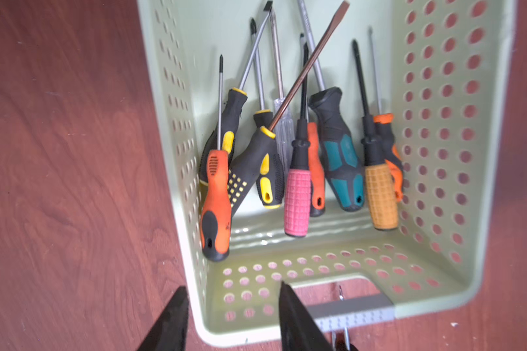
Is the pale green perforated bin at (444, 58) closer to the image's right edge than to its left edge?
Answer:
Yes
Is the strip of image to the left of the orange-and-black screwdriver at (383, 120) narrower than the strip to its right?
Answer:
No
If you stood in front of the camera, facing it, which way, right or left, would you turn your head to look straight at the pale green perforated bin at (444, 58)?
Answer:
Left
